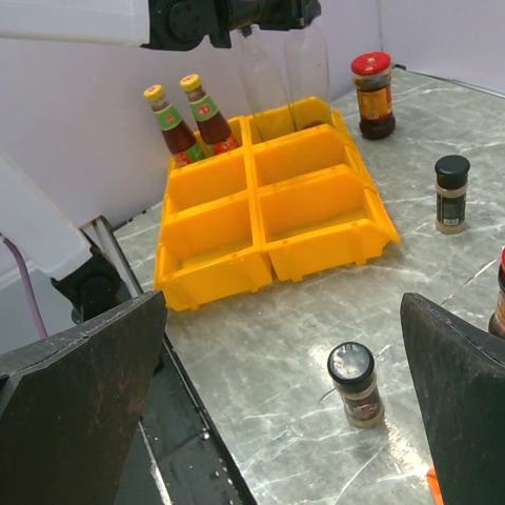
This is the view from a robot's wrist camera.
### What's the grasp width for the small black-capped spice bottle @ (351,370) in inches?
approx. 1.3 in

### camera to the small black-capped spice bottle @ (351,370) distance pls
[inches]
approx. 13.9 in

